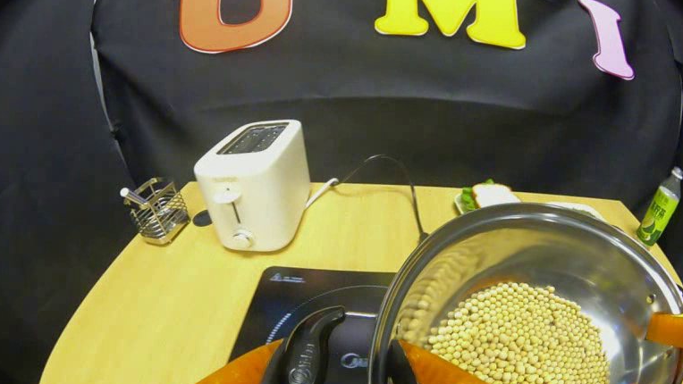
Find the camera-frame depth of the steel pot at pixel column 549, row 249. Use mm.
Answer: 193
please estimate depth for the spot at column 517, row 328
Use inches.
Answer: 6.6
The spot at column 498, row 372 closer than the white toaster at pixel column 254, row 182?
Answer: Yep.
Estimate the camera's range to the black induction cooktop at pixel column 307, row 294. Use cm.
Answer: 27.8
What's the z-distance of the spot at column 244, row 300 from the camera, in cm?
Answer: 32.5
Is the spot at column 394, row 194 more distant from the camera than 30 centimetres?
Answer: Yep.
